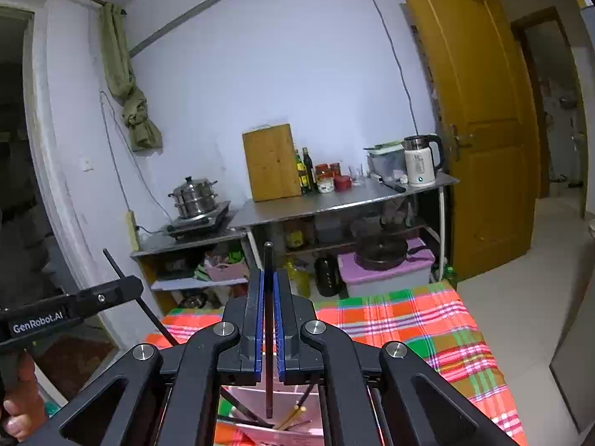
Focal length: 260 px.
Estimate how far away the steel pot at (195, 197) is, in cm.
151.4
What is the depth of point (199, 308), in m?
1.471
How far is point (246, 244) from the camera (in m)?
1.269
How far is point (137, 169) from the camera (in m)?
1.538
